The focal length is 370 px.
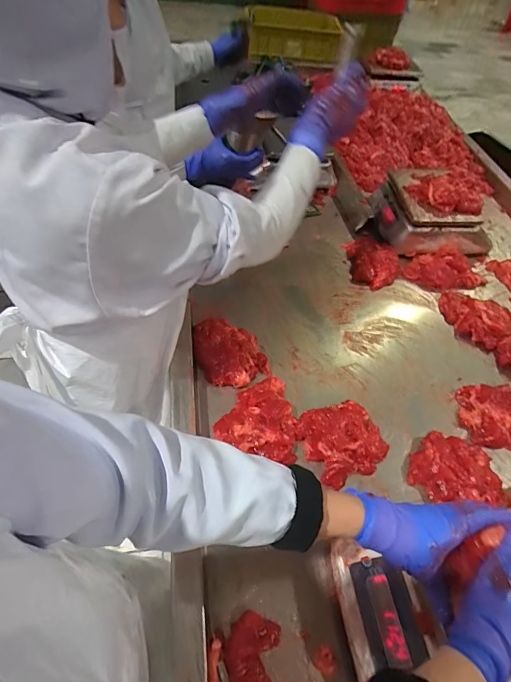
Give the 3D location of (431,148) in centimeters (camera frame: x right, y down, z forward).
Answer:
(57.1, -62.6, 121.2)

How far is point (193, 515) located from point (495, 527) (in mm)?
321

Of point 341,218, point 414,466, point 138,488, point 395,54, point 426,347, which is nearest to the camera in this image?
point 138,488

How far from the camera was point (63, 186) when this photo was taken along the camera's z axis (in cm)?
35.9

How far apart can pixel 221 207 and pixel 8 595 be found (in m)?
0.427

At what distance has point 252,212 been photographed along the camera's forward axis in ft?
1.695

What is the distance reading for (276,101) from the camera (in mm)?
721

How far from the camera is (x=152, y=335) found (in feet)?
1.921

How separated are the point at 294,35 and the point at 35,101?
6.542 ft

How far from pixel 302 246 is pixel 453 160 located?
2.166ft

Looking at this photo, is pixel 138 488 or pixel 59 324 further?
pixel 59 324

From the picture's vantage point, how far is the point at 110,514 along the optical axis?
10.95 inches

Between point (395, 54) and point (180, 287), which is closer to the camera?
point (180, 287)

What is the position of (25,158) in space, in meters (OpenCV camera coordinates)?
(-0.231, -0.183, 0.374)

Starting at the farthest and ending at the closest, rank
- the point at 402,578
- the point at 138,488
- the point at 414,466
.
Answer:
the point at 414,466, the point at 402,578, the point at 138,488

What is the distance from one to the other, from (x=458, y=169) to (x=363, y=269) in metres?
0.595

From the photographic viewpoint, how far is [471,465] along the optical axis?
0.608 m

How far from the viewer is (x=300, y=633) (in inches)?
19.08

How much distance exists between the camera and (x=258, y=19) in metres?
1.673

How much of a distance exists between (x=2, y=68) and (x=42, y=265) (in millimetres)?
185

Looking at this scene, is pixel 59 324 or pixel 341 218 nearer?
pixel 59 324

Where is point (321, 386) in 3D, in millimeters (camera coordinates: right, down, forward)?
(125, 87, 711)

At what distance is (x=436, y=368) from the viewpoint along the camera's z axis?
29.98 inches
